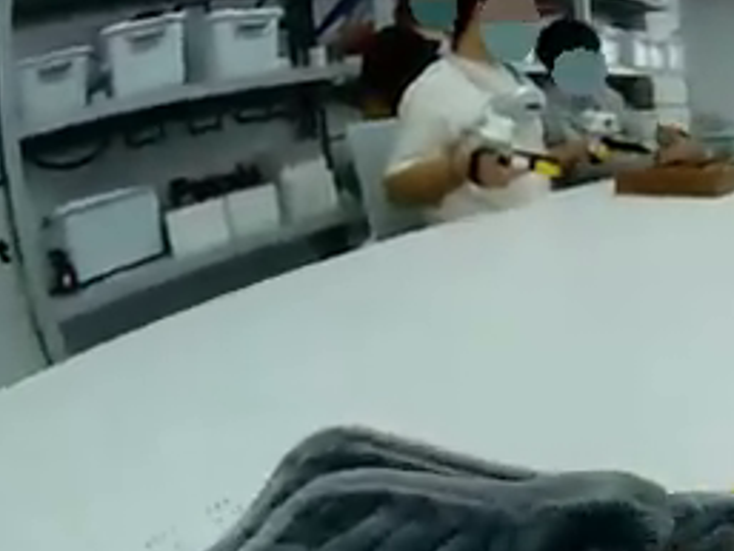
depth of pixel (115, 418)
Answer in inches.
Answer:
~20.6 inches
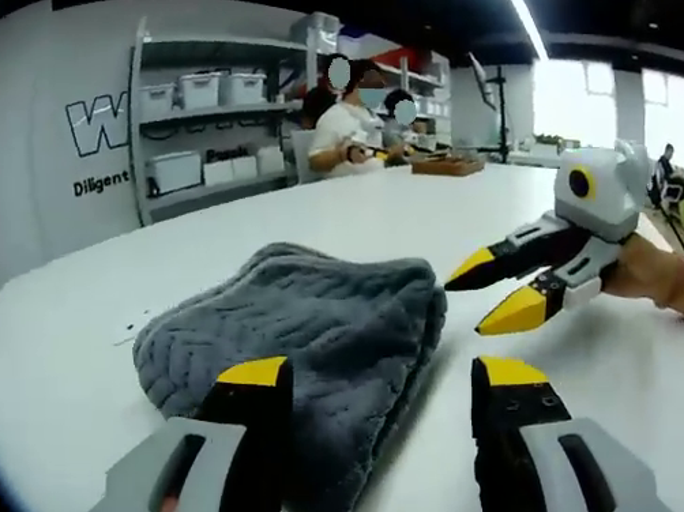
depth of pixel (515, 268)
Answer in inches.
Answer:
~8.1 inches
